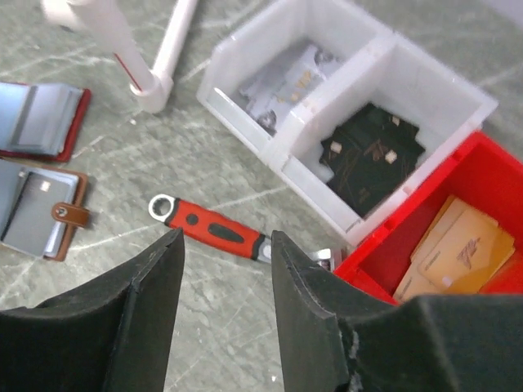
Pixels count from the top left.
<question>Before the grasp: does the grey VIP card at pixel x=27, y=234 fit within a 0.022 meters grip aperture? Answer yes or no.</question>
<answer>No.</answer>
